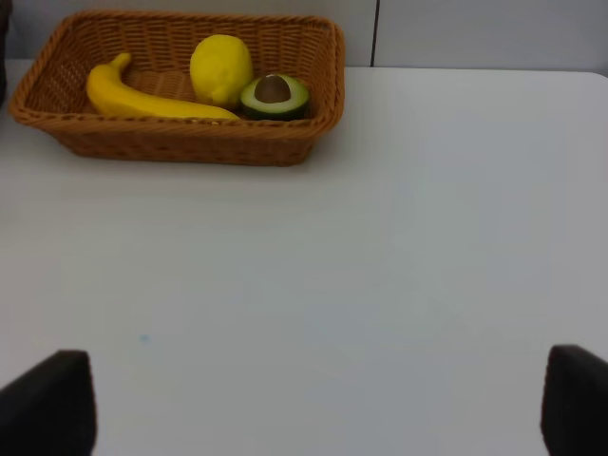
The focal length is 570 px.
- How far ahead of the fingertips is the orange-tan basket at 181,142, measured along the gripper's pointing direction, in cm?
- 40.8 cm.
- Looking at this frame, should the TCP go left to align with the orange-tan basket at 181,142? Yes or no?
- Yes
